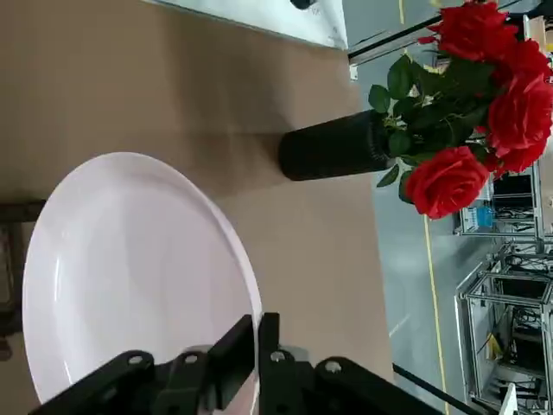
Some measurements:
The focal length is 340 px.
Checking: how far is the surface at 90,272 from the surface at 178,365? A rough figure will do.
Around 149 millimeters, point to point.
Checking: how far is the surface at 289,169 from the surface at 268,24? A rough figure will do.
Around 271 millimeters, point to point.
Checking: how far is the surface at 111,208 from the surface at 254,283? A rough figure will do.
Around 108 millimeters, point to point.
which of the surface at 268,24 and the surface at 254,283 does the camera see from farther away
That's the surface at 268,24.
